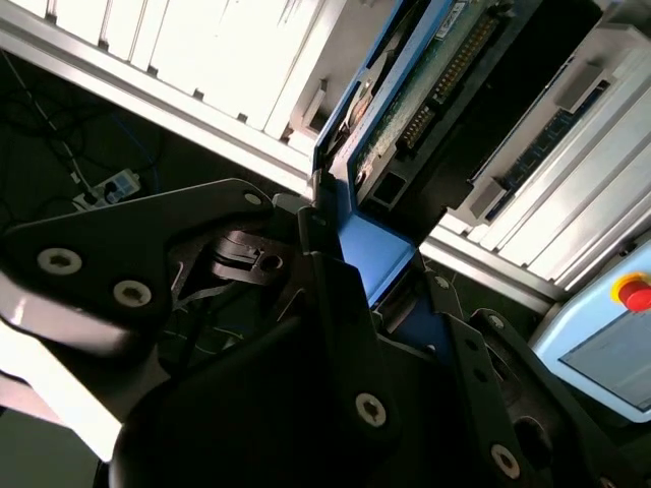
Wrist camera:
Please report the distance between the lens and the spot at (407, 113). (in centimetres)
12.4 cm
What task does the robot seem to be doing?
Handling an electronic module
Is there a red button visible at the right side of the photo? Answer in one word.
Yes
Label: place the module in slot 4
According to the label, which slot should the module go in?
Slot 4
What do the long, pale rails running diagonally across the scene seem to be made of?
They seem to be made of metal, probably aluminium.
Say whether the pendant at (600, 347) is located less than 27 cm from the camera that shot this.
no
